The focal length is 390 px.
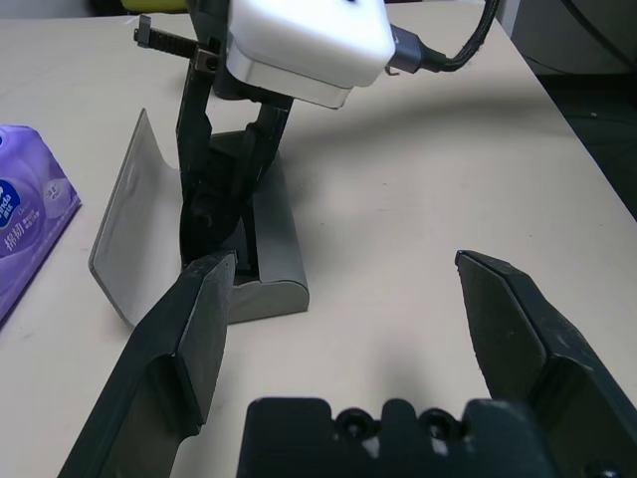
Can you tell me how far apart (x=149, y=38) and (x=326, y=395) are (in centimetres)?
17.1

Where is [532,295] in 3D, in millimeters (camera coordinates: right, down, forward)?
(50, 13, 91)

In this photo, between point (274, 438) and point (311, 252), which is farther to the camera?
point (311, 252)

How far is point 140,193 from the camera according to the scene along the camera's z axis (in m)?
0.220

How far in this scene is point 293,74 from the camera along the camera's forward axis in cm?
11.6

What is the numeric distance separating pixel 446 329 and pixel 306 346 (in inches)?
2.55

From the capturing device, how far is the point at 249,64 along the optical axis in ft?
0.368

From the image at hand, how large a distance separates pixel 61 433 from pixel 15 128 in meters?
0.176

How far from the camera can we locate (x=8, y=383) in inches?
6.87

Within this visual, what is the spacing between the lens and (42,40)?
60.5 cm

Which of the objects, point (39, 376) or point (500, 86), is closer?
point (39, 376)

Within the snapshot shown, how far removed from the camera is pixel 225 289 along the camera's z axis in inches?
4.32

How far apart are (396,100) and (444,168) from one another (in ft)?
0.391

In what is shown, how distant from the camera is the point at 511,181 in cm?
25.7

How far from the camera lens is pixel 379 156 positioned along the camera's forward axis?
292 millimetres

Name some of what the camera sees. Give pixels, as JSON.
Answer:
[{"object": "open grey glasses case", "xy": [253, 273]}]

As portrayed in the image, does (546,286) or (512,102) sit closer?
(546,286)

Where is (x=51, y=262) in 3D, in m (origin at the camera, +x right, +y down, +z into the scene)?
(-0.159, 0.014, 0.230)
